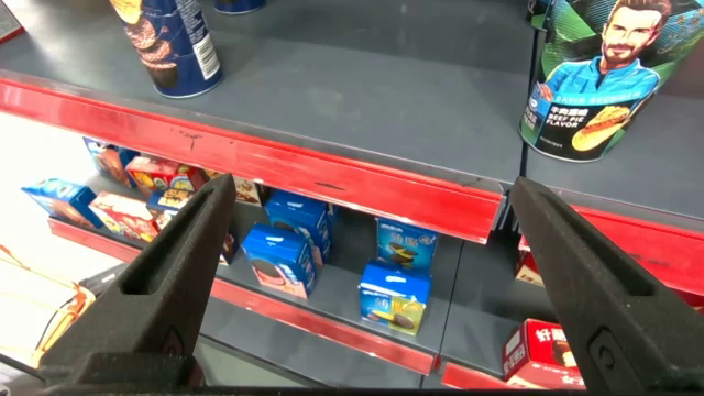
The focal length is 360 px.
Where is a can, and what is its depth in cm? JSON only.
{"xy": [162, 22], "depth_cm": 27.9}
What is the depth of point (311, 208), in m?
0.569
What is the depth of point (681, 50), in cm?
18.8
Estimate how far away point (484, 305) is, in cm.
58.8
